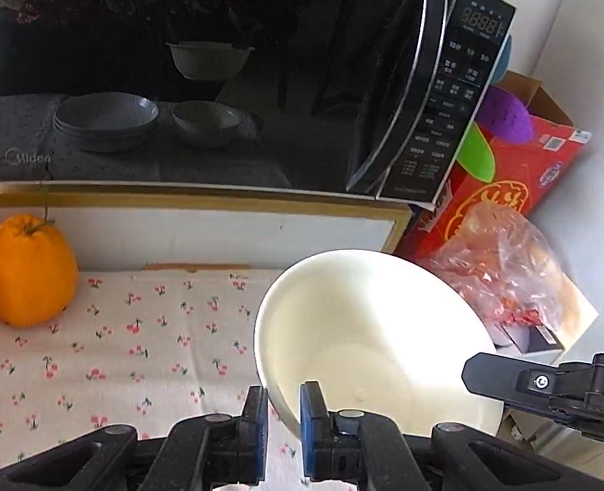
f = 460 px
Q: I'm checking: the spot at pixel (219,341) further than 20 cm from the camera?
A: Yes.
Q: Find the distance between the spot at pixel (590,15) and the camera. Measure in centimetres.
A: 63.8
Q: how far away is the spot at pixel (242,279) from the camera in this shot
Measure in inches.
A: 19.4
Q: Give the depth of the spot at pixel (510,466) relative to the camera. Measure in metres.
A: 0.075
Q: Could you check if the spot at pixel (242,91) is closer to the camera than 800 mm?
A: Yes.
